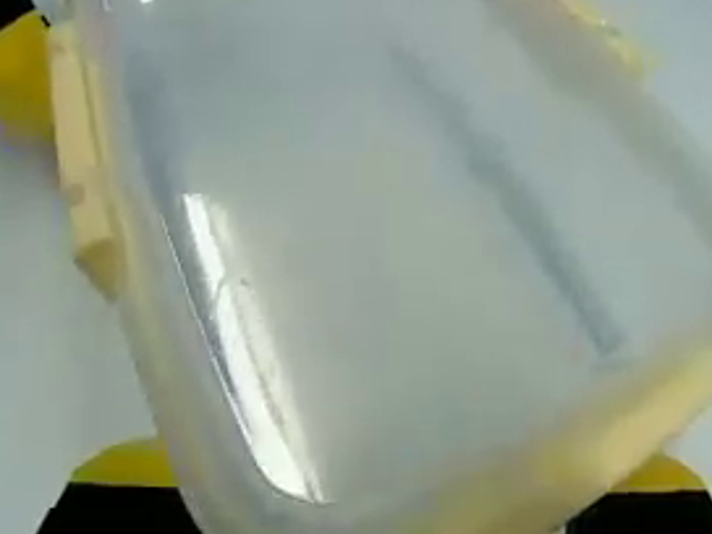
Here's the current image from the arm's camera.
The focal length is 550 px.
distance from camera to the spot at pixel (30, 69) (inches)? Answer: 4.5
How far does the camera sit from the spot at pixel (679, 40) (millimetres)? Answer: 231
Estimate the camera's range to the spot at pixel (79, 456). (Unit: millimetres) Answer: 127
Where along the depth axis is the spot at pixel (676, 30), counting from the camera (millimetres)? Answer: 235
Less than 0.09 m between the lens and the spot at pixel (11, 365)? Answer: No.
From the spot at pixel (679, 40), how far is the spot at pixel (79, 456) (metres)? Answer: 0.306
